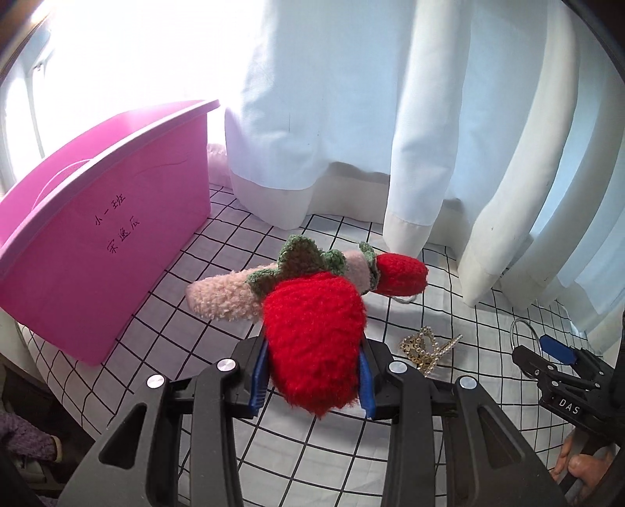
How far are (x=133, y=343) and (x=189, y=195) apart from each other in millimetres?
199

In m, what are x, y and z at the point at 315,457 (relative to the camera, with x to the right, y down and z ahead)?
(0.002, 0.178, 0.164)

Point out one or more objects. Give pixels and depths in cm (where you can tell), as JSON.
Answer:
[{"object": "fuzzy red strawberry hair clip", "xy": [312, 323], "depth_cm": 9.3}, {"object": "pink plastic bin", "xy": [98, 242]}]

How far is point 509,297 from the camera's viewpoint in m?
0.302

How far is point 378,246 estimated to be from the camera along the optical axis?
0.355 meters

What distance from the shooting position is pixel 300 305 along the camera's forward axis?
0.098 metres

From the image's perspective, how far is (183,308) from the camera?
250 millimetres

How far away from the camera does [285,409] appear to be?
19.4 cm

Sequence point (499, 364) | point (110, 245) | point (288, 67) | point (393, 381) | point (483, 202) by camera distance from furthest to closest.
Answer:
point (483, 202), point (499, 364), point (288, 67), point (110, 245), point (393, 381)

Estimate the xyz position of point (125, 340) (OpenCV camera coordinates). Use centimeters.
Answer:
(-22.0, 9.3, 20.6)

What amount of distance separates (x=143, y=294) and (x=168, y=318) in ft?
0.158

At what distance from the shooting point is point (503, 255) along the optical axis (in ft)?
0.724

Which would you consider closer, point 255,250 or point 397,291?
point 397,291

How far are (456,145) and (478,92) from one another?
0.352 feet

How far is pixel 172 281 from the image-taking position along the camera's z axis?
271mm

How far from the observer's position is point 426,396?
0.197ft

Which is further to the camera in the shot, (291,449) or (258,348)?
(291,449)

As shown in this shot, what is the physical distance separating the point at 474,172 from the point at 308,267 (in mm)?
315
